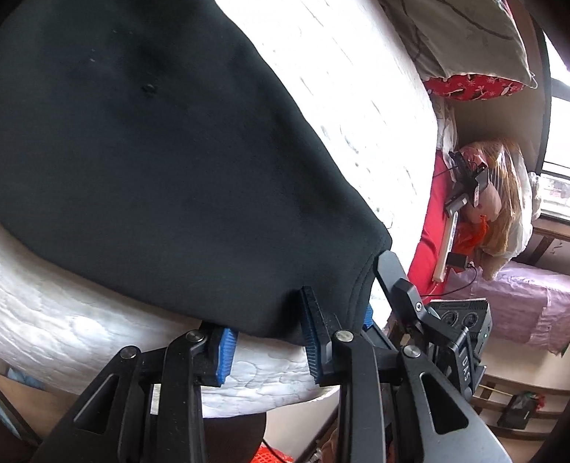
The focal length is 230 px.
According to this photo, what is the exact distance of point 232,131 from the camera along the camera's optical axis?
0.290 ft

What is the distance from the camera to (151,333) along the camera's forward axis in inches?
3.41

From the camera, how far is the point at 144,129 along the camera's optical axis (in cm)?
6.5

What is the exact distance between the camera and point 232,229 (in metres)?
0.097

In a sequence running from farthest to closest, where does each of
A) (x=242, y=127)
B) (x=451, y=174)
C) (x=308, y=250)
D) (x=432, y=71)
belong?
(x=451, y=174), (x=432, y=71), (x=308, y=250), (x=242, y=127)

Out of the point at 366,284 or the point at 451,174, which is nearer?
the point at 366,284

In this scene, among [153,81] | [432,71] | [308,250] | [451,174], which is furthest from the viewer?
[451,174]

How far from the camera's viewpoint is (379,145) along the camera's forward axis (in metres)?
0.184

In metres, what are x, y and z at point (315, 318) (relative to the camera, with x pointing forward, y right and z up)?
(0.093, 0.013, -0.037)

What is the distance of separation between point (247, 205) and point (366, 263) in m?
0.100

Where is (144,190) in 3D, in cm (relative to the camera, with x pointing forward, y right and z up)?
(7.0, -5.0, 1.5)

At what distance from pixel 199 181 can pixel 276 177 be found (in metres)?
0.038

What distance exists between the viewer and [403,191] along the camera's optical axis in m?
0.240

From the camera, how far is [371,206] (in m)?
0.186

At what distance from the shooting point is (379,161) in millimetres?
188

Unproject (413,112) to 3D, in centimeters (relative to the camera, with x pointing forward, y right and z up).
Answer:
(25.3, 18.5, 16.8)

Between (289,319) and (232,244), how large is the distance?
0.059 metres

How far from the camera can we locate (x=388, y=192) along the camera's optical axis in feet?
0.680

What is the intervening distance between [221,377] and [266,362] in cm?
8.5

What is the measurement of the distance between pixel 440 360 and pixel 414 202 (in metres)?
0.236

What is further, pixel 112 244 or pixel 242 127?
pixel 242 127

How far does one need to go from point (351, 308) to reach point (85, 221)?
161 millimetres

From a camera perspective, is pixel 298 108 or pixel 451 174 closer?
pixel 298 108
